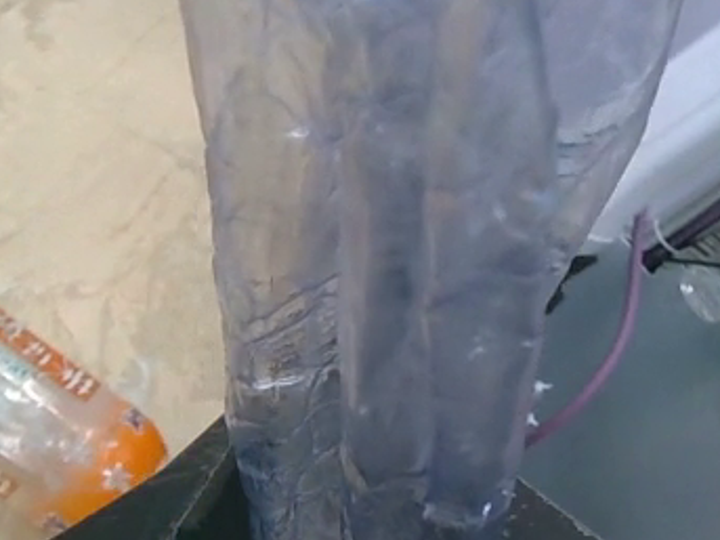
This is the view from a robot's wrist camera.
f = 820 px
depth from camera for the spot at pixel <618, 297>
76.4 cm

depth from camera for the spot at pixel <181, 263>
50.1 cm

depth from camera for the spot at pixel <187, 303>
48.9 cm

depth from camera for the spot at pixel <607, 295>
75.6 cm

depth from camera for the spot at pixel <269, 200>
8.8 cm

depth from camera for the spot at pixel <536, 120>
7.5 cm

